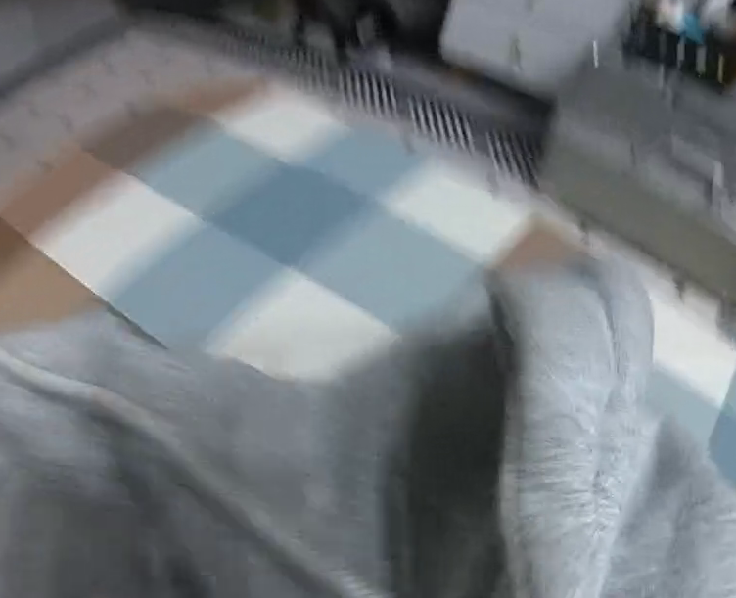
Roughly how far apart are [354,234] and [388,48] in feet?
4.26

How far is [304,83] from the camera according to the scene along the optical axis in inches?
50.55

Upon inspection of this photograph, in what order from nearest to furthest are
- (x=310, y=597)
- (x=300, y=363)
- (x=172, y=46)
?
(x=310, y=597), (x=300, y=363), (x=172, y=46)

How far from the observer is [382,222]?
23.1 centimetres

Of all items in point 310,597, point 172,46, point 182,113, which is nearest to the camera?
point 310,597

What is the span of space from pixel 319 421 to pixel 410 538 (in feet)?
0.14

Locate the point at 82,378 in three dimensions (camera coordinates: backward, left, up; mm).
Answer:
(-165, 85, -17)

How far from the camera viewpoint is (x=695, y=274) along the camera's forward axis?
883 millimetres

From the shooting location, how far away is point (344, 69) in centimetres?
132.5

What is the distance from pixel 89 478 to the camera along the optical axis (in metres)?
0.15

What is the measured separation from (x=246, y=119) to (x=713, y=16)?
849mm

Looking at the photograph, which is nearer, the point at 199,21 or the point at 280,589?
the point at 280,589

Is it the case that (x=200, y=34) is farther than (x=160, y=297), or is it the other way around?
(x=200, y=34)

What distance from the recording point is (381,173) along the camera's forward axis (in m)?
0.25

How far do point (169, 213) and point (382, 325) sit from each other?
0.10m

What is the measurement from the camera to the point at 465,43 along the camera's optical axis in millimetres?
1190

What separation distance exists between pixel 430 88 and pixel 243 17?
653mm

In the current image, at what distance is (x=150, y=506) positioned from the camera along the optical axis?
0.15 m

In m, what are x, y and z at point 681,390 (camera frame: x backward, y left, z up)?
(-0.192, -0.109, -0.029)

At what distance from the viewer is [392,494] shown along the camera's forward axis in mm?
149

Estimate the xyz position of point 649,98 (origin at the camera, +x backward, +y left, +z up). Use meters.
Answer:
(-0.785, -0.373, 0.312)

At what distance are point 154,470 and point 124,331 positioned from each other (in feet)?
0.18

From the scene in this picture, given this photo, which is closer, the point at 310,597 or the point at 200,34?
the point at 310,597
